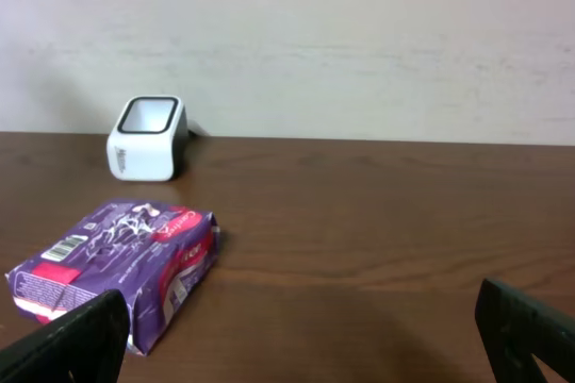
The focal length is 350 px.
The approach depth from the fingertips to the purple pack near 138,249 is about 15.6 cm.
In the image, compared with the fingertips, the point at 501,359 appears lower.
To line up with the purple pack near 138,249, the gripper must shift left.
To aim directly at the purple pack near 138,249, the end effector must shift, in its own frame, down.
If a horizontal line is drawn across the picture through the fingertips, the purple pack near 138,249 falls above it.
